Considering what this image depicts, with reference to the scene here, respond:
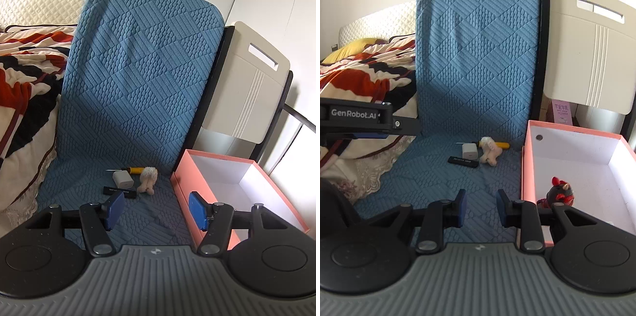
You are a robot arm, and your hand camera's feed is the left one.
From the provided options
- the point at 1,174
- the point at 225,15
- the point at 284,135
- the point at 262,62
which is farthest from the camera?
the point at 225,15

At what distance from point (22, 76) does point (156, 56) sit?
330mm

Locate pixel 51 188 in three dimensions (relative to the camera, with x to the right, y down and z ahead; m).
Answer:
(-0.246, 0.070, 0.374)

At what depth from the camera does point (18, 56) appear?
371 millimetres

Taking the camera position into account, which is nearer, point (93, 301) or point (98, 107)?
point (93, 301)

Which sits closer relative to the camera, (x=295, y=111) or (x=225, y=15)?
(x=295, y=111)

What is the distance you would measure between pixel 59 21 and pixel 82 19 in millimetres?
1011

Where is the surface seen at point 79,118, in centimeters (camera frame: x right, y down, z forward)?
(-19.5, -9.9, 43.0)

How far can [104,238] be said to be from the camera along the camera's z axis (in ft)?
0.227

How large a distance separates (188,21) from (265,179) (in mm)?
528

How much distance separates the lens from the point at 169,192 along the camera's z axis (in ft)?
1.654

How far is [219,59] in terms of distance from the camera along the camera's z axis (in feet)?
1.324

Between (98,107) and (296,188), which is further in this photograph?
(296,188)

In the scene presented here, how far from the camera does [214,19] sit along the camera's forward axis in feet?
1.158

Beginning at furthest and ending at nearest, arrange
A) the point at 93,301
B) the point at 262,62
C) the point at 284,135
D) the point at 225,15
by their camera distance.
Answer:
the point at 225,15
the point at 284,135
the point at 262,62
the point at 93,301

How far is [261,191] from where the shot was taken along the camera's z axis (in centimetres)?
55.6

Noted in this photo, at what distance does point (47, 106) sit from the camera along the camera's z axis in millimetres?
376

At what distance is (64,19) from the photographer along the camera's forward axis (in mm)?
893

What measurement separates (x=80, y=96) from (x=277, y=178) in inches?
29.88

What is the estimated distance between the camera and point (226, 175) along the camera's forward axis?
60.9 centimetres

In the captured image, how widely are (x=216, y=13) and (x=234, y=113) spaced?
294mm

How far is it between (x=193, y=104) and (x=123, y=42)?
0.234m

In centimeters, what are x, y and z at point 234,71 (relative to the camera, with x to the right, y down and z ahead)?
(20.9, -23.6, 43.8)
